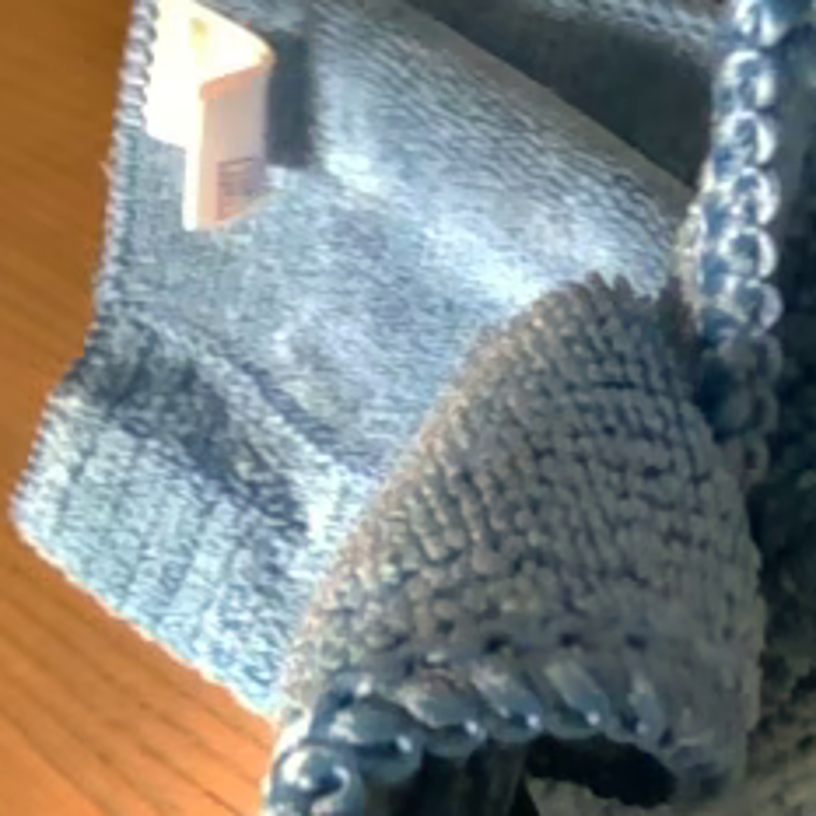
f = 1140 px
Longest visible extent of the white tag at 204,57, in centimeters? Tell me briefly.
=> Looks like 2.9 centimetres.
